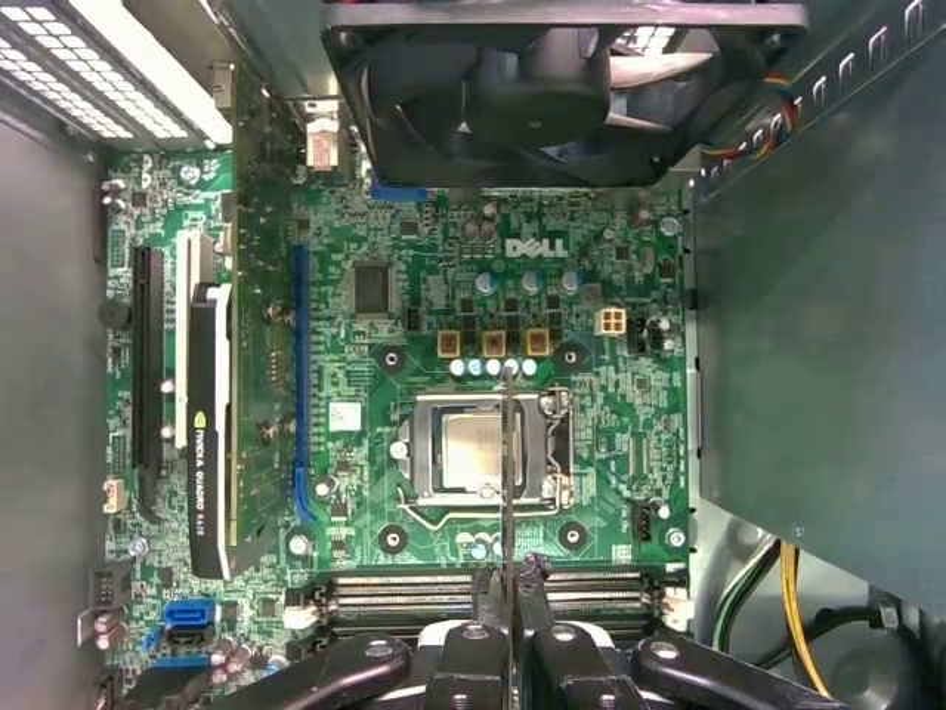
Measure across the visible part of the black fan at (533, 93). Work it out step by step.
Physical span ≈ 9.3 cm
Endpoints: (343, 93), (745, 93)
Apparent span = 745 - 343 = 402 px
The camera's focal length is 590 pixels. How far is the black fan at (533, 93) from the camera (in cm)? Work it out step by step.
Distance from the camera = focal length · physical span / apparent span = 590 · 9.3 / 402 = 13.6 cm
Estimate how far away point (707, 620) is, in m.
0.253
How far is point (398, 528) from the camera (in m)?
0.244
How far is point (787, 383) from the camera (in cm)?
18.9
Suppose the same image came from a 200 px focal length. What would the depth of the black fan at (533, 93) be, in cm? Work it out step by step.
Distance from the camera = focal length · physical span / apparent span = 200 · 9.3 / 402 = 4.6 cm
